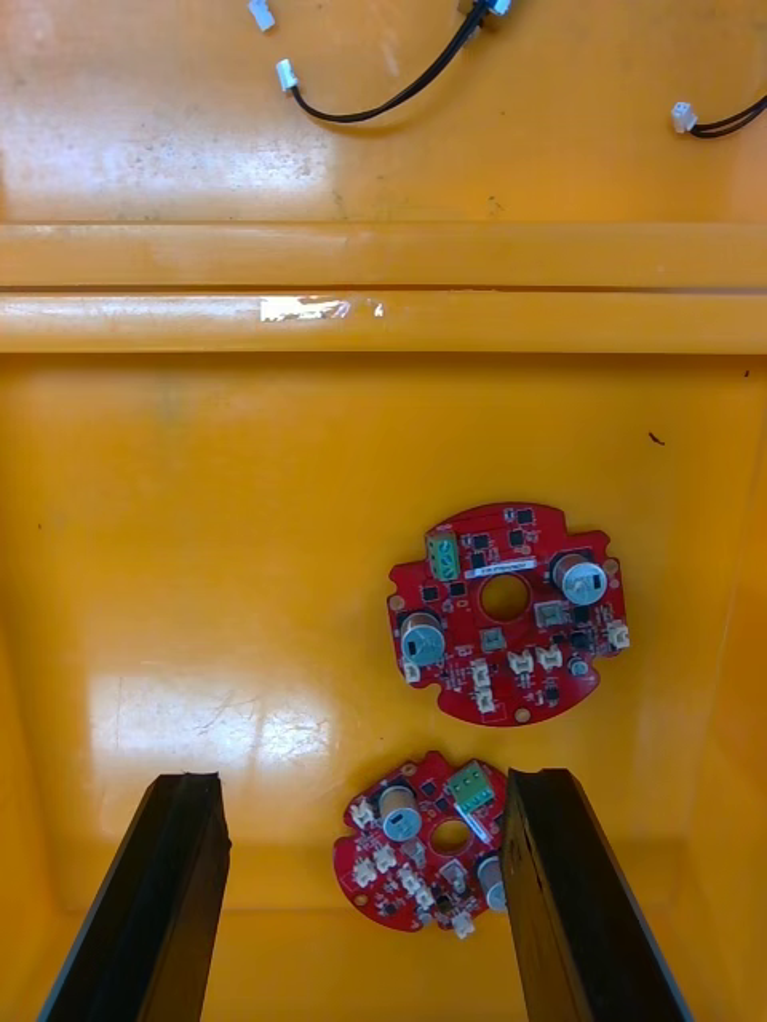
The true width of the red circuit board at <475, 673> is 0.092 m.
